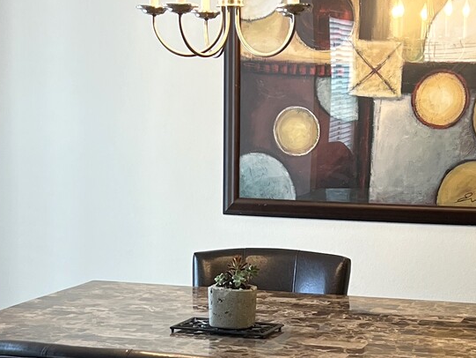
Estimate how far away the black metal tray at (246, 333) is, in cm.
292.2
